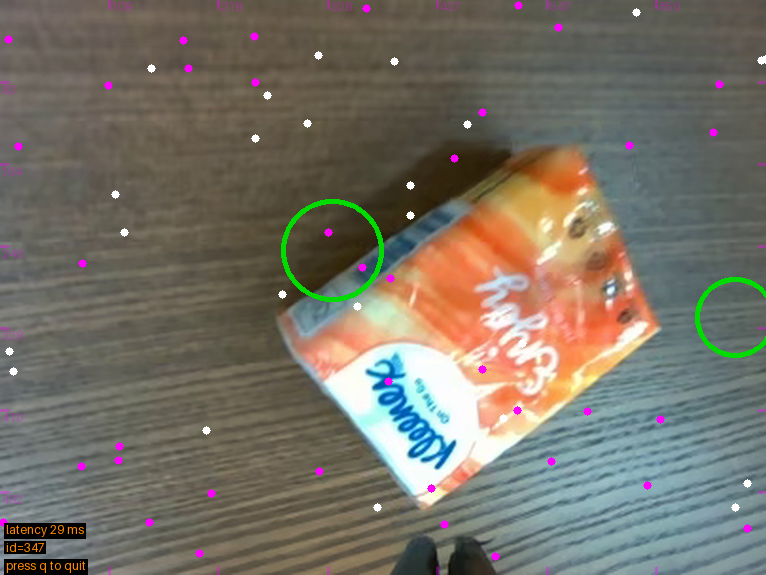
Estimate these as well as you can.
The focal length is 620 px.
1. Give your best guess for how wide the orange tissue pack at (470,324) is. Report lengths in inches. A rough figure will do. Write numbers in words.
Three inches.
